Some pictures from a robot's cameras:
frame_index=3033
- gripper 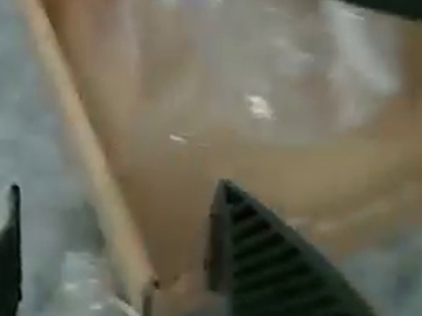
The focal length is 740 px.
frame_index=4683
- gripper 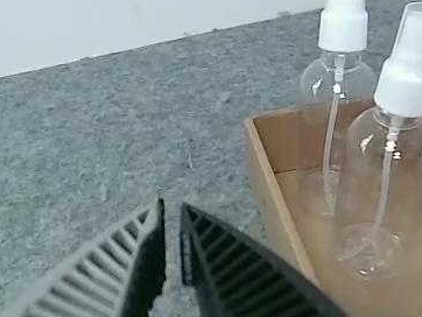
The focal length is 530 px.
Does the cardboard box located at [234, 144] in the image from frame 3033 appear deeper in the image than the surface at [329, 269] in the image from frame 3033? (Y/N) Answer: Y.
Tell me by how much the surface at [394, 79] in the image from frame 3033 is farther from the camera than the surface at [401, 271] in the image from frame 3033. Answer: With the surface at [401, 271] in the image from frame 3033 set to zero depth, the surface at [394, 79] in the image from frame 3033 sits at 5.3 centimeters.
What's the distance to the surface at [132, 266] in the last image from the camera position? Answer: The camera is separated from the surface at [132, 266] in the last image by 10.5 centimeters.
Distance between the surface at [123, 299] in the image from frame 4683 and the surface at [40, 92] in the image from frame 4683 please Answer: The distance from the surface at [123, 299] in the image from frame 4683 to the surface at [40, 92] in the image from frame 4683 is 47.2 centimeters.
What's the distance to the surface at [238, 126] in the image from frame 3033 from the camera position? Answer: From the look of it, the surface at [238, 126] in the image from frame 3033 is 34.0 centimeters from the camera.
